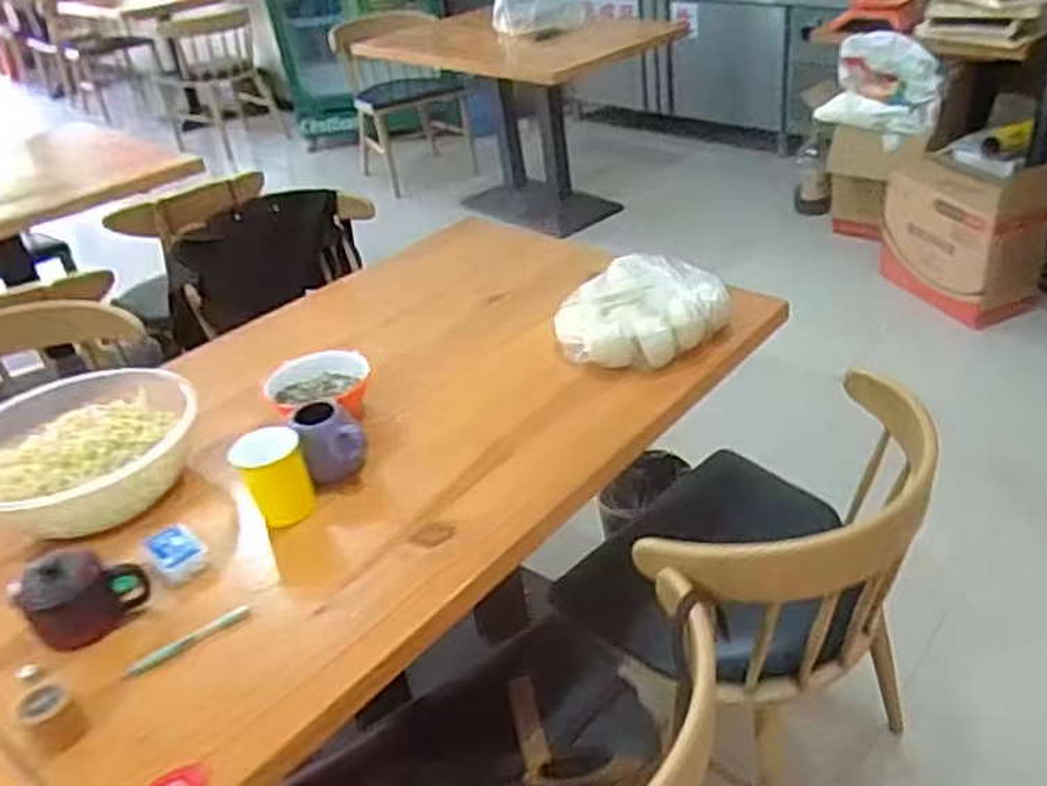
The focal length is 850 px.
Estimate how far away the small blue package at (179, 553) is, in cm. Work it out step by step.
Edge pixels: (152, 567), (201, 539)
Real size ~ 6.9 cm
Size in pixels = sqrt((201 - 152)**2 + (567 - 539)**2) = 56 px
Distance from the camera = focal length * real size / size in pixels = 850 * 6.9 / 56 = 104.7 cm
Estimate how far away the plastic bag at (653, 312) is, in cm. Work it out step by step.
Edge pixels: (557, 311), (730, 316)
Real size ~ 28.1 cm
Size in pixels = sqrt((730 - 557)**2 + (316 - 311)**2) = 173 px
Distance from the camera = focal length * real size / size in pixels = 850 * 28.1 / 173 = 138.1 cm
